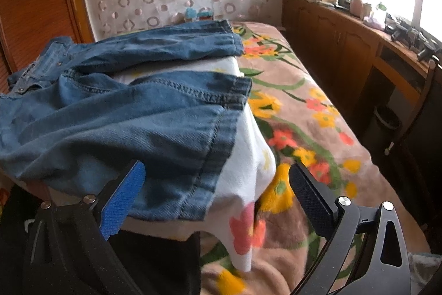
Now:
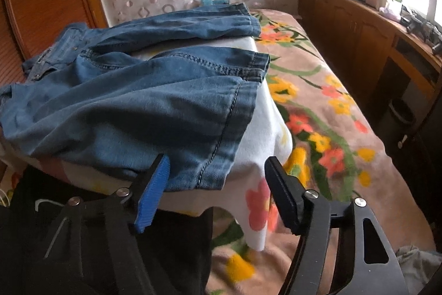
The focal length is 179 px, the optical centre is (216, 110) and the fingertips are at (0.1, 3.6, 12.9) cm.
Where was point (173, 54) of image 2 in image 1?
[154, 80]
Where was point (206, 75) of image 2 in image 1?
[186, 103]
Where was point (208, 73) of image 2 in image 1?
[189, 101]
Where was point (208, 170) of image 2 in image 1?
[190, 202]
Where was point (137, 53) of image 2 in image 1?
[120, 73]
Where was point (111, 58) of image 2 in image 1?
[93, 80]
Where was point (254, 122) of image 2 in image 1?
[236, 152]
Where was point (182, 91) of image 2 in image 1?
[161, 125]
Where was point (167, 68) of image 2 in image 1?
[147, 96]
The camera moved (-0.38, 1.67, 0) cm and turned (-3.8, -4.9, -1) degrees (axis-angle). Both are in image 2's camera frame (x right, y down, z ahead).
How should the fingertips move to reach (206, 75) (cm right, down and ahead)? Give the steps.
In image 1: (186, 103)
Lens distortion: small
With the camera's turn undone = (186, 103) rotated by (3.8, 4.9, 1) degrees = (202, 91)
Shift in y = 91 - 75 = 16 px
Pixels from centre = 91 - 110 = -19 px
Depth = (focal length × move down - pixels from centre × move ahead) / shift = (179 × 1.67 - (-19) × 0) / 16 = (298.93 - 0) / 16 = 298.93 / 16 = 18.7 cm
Right of the camera = (x - centre x) × depth / focal length = (206 - 216) × 18.7 / 179 = -1.0 cm
Down from the camera = (y - centre y) × depth / focal length = (75 - 110) × 18.7 / 179 = -3.7 cm
From the fingertips = (right, down, depth) - fingertips = (-1.0, -3.7, 18.7) - (0.1, 3.6, 12.9) = (-1.1, -7.3, 5.8) cm
Between the fingers? no
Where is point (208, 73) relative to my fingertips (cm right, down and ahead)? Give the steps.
In image 1: (189, 101)
Lens distortion: small
With the camera's turn undone = (189, 101) rotated by (3.8, 4.9, 1) degrees = (205, 89)
Shift in y = 89 - 73 = 16 px
Pixels from centre = 89 - 110 = -21 px
Depth = (focal length × move down - pixels from centre × move ahead) / shift = (179 × 1.67 - (-21) × 0) / 16 = (298.93 - 0) / 16 = 298.93 / 16 = 18.7 cm
Right of the camera = (x - centre x) × depth / focal length = (208 - 216) × 18.7 / 179 = -0.8 cm
Down from the camera = (y - centre y) × depth / focal length = (73 - 110) × 18.7 / 179 = -3.9 cm
From the fingertips = (right, down, depth) - fingertips = (-0.8, -3.9, 18.7) - (0.1, 3.6, 12.9) = (-0.9, -7.5, 5.8) cm
Between the fingers? no
